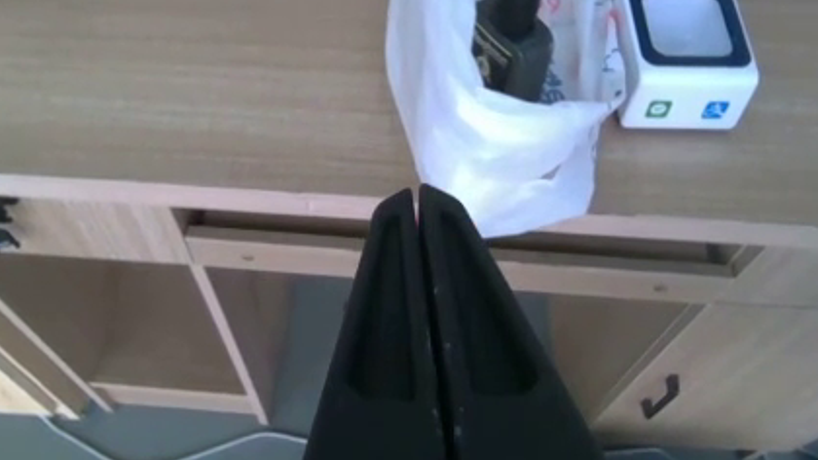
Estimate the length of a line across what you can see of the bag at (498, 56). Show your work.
True size ≈ 18.2 cm
Edge pixels: (386, 56), (620, 56)
Apparent size = 620 - 386 = 234 px
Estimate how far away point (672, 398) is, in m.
0.76
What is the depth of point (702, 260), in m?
0.59
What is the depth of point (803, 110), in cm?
53.8
